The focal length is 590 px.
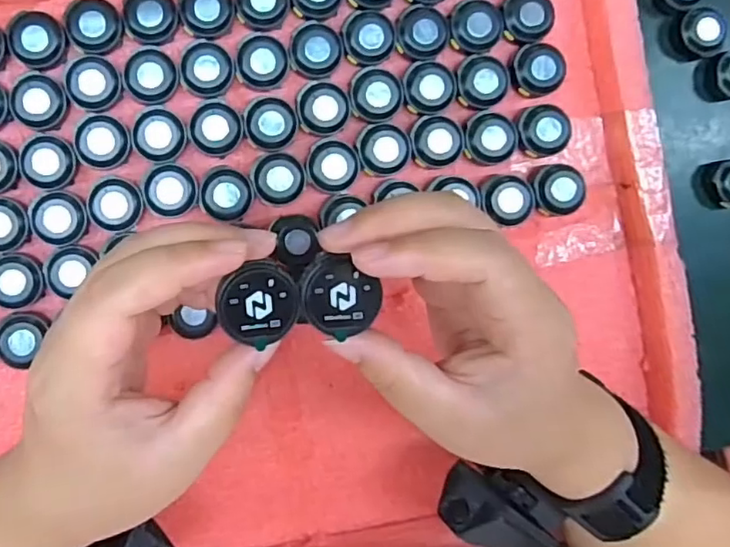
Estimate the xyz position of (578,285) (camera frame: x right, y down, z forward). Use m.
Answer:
(0.119, 0.004, 0.369)

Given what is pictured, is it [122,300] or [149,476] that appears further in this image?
[149,476]

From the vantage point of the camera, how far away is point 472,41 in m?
0.331

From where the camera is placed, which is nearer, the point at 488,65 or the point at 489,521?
the point at 489,521

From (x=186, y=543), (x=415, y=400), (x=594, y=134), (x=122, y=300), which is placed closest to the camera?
(x=122, y=300)

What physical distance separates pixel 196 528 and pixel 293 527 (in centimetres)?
5.5

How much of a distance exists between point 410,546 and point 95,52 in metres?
0.319

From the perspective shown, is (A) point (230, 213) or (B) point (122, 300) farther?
(A) point (230, 213)

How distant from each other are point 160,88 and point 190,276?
166 mm

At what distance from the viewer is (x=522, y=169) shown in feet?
1.178

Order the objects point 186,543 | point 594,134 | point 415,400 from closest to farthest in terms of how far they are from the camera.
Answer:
1. point 415,400
2. point 186,543
3. point 594,134

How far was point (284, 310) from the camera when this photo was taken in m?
0.209

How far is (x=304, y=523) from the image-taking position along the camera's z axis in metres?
0.350

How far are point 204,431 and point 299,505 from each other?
0.164 m

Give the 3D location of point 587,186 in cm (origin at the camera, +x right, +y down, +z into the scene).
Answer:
(12.7, -5.3, 37.1)

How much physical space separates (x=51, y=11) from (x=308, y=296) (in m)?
0.222

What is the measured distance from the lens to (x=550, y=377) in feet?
0.743

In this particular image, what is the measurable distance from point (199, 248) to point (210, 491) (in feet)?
0.683

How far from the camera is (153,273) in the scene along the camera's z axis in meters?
0.168

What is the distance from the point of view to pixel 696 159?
0.412 meters

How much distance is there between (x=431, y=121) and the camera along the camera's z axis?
33.3cm

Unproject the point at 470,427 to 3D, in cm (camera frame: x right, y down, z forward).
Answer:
(3.5, 5.4, 22.7)

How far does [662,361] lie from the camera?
1.242 ft
